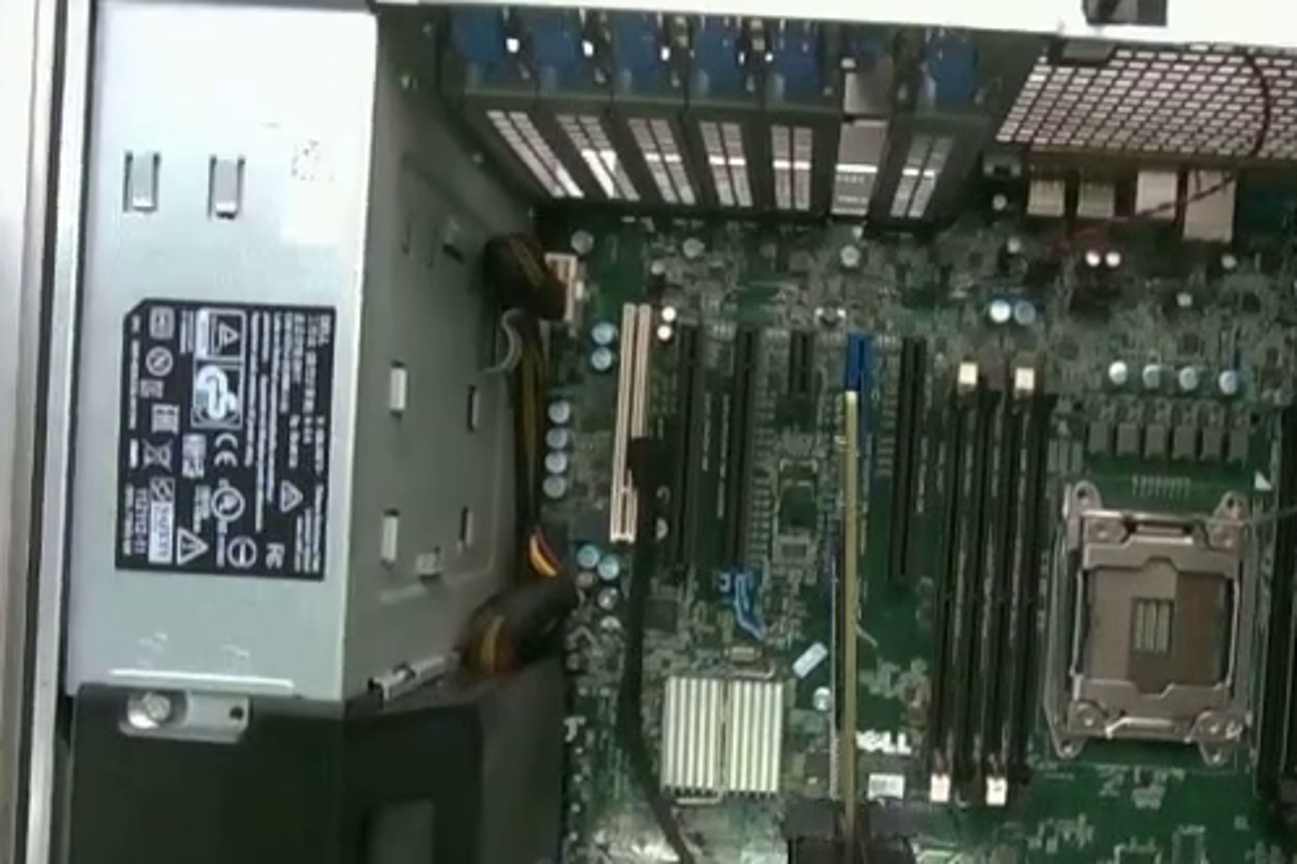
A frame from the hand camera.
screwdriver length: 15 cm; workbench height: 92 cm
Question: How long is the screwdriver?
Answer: 15 cm

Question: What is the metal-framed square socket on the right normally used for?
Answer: Holding a computer processor

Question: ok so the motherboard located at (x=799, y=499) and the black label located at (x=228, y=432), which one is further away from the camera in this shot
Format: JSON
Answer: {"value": "motherboard"}

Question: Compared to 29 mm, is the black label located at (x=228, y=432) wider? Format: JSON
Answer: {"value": true}

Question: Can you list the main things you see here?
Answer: Circuit board, metal box with a label, cables, expansion slots, heatsink

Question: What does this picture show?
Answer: It shows the inside of an open desktop computer, with a green circuit board beside a silver metal box that has a black label.

